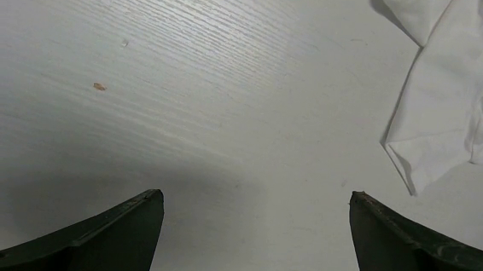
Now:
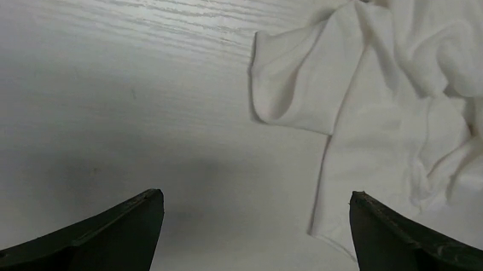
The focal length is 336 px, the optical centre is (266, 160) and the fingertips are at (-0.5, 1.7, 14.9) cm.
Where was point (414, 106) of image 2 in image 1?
out of view
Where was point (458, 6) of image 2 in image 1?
out of view
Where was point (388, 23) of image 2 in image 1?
out of view
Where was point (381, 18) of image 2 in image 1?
out of view
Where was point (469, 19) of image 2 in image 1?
out of view
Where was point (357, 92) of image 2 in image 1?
[456, 8]
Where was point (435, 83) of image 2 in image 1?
out of view
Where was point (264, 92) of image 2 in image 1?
out of view
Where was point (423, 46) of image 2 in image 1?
out of view
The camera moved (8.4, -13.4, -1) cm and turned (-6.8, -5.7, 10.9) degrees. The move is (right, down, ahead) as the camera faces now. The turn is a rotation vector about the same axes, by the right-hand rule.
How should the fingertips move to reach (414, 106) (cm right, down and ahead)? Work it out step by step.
Same point in image 1: out of view, so can't triangulate
Depth by eye ≈ 26.6 cm
Right of the camera ≈ 11.8 cm
Down from the camera ≈ -4.4 cm
From the fingertips = (right, down, depth) - fingertips = (11.8, -4.4, 26.6) - (-0.5, 1.7, 14.9) = (12.3, -6.1, 11.7) cm
Between the fingers? no
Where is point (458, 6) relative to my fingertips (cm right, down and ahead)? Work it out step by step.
Same point in image 1: out of view, so can't triangulate
Depth by eye ≈ 22.7 cm
Right of the camera ≈ 13.2 cm
Down from the camera ≈ -10.6 cm
From the fingertips = (right, down, depth) - fingertips = (13.2, -10.6, 22.7) - (-0.5, 1.7, 14.9) = (13.7, -12.3, 7.8) cm
Between the fingers? no
